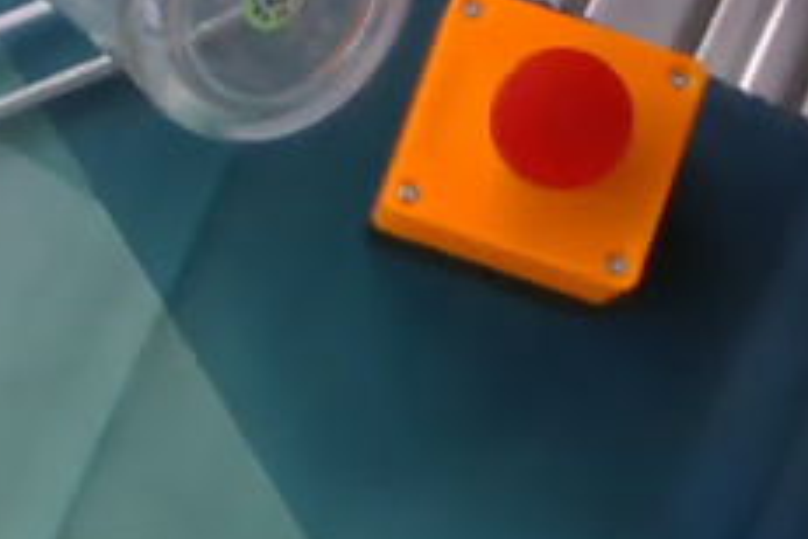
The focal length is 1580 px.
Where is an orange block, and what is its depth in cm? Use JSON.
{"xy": [554, 110], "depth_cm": 44.2}
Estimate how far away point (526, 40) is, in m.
0.466
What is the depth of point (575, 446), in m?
0.521
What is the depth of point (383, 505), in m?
0.519
